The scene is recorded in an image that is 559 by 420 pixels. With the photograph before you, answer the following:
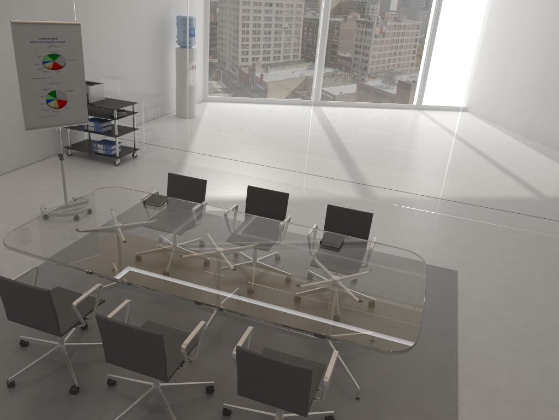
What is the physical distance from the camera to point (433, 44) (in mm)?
5777

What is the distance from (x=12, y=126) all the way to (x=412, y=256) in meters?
5.60

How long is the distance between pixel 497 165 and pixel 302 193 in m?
2.52

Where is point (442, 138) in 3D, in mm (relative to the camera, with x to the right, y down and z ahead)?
(2066, -910, 6137)

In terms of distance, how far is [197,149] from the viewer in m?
7.34

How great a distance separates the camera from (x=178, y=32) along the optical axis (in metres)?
6.76

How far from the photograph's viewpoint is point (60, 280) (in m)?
4.37

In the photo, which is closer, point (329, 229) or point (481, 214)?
point (329, 229)

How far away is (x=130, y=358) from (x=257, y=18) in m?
4.91

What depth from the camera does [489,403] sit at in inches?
135

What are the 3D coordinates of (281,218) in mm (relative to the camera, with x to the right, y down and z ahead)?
(24, 81, 4655)

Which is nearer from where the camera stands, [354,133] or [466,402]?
[466,402]

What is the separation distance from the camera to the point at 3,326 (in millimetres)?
3748

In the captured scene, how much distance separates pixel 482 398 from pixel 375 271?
1170mm

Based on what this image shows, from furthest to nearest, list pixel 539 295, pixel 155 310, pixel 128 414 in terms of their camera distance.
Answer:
pixel 539 295, pixel 155 310, pixel 128 414

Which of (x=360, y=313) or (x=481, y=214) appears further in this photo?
(x=481, y=214)

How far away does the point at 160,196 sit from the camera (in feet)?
14.4

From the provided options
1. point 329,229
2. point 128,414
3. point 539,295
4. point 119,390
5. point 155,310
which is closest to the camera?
point 128,414

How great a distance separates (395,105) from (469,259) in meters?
2.14

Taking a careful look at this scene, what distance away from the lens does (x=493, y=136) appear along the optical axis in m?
5.93

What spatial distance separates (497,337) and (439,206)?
8.59 feet

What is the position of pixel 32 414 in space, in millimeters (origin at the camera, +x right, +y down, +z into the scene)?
(-1545, 1275, 3028)

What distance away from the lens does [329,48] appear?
618cm
